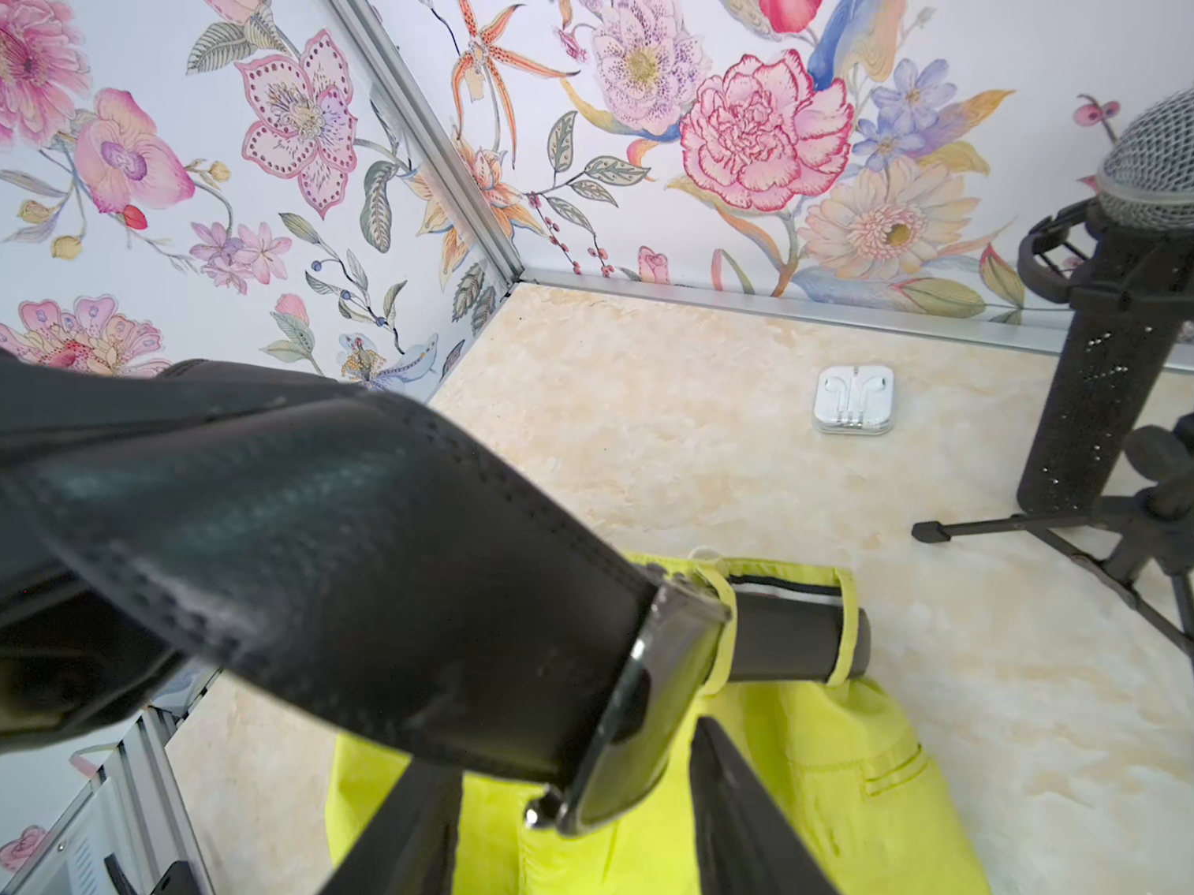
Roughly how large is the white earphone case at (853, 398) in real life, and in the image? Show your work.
True size ~ 5.9 cm
Edge pixels: (851, 433), (855, 366)
Size in pixels = sqrt((855 - 851)**2 + (433 - 366)**2) = 67 px
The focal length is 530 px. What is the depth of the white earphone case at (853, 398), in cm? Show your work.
Depth = focal length * true size / size in pixels = 530 * 5.9 / 67 = 46.7 cm
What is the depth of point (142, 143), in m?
0.520
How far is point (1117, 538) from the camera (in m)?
0.317
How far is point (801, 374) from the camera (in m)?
0.492
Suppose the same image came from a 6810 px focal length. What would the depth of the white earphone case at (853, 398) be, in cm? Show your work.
Depth = focal length * true size / size in pixels = 6810 * 5.9 / 67 = 599.7 cm
